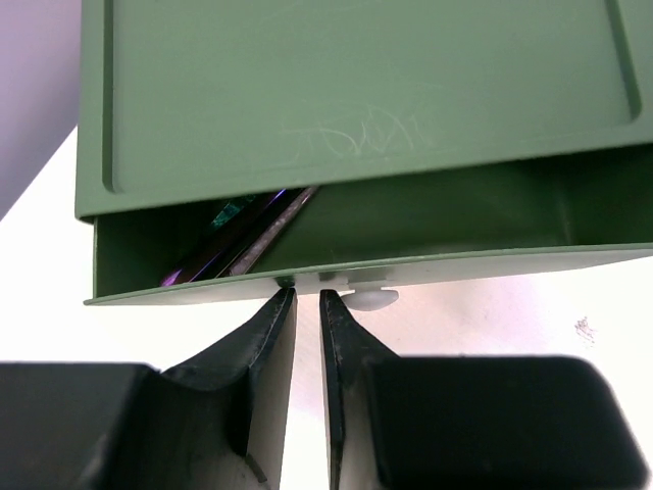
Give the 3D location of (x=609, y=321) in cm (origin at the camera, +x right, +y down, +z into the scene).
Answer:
(21.9, 5.3, 30.0)

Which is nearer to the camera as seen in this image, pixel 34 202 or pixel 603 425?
pixel 603 425

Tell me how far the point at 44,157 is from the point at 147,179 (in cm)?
36.8

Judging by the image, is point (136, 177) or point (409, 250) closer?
point (136, 177)

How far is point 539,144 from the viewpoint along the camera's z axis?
0.110 meters

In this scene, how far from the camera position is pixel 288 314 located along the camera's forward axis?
125mm

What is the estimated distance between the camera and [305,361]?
32.7 cm

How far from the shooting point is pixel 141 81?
0.133m

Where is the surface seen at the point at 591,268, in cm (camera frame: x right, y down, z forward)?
(20.8, 1.4, 30.5)

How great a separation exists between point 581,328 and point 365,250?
219 millimetres

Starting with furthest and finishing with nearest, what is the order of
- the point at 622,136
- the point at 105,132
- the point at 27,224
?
1. the point at 27,224
2. the point at 105,132
3. the point at 622,136

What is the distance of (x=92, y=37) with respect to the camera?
0.453 ft

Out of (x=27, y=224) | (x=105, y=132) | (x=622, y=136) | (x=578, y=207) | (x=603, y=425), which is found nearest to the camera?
(x=603, y=425)

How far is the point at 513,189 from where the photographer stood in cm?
18.7

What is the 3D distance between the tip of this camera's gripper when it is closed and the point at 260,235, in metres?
0.048

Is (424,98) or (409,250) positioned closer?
(424,98)

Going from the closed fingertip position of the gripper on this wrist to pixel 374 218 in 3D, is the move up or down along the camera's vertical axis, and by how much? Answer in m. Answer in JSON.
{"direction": "up", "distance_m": 0.032}

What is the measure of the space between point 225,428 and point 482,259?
0.089 m

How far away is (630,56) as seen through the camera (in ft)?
0.366

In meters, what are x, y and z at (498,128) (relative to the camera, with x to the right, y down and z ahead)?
(0.050, -0.035, 0.112)

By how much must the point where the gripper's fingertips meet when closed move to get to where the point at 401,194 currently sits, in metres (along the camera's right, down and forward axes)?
(0.043, -0.044, 0.041)

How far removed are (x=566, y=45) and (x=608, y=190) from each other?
0.066m

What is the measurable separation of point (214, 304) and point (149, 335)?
0.215ft

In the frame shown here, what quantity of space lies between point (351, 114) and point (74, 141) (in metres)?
0.383

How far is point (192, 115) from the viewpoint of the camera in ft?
0.418

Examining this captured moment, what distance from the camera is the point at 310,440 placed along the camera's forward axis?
1.035 feet

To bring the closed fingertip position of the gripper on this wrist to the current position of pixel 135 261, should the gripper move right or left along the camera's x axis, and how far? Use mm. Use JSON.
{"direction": "left", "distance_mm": 68}
